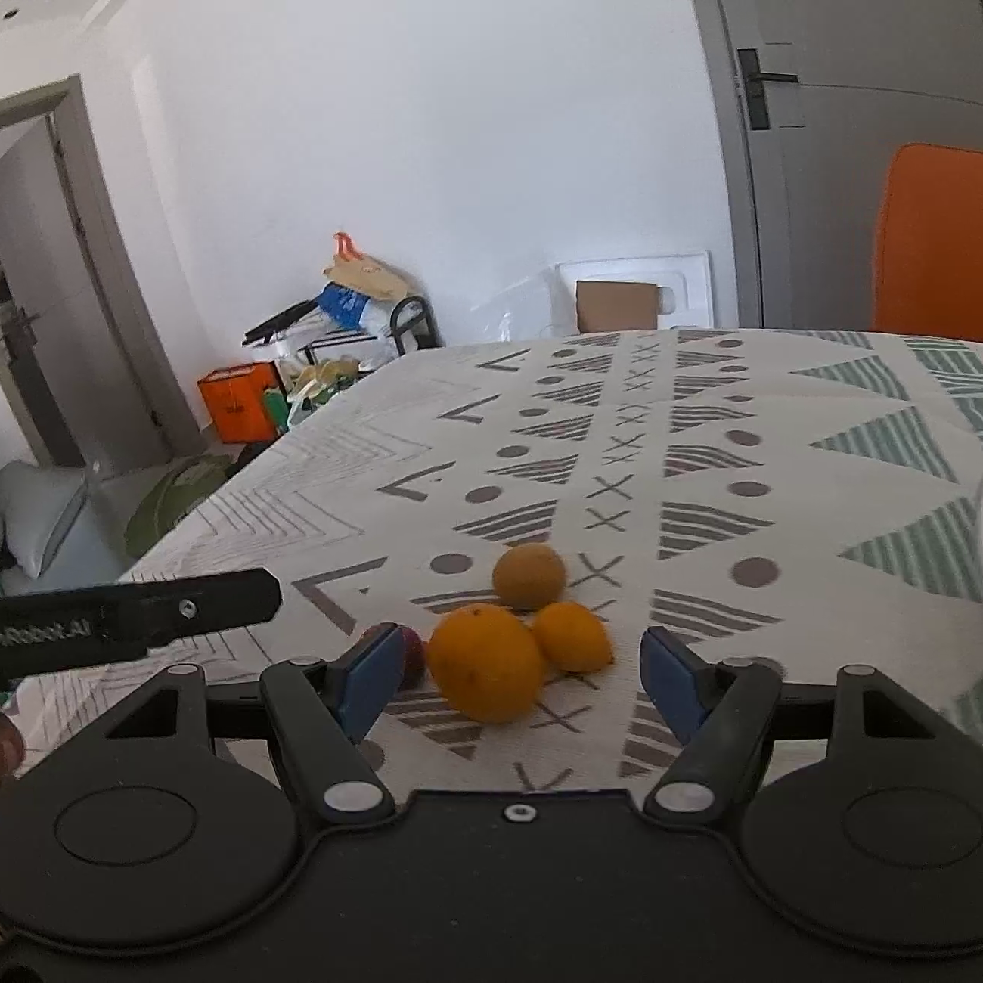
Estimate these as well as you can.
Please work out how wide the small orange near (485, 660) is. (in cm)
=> 3.3cm
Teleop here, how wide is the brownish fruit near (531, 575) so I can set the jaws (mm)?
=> 27mm
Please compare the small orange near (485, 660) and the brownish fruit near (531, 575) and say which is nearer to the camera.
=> the small orange
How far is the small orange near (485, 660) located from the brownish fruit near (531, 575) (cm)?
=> 5.1cm
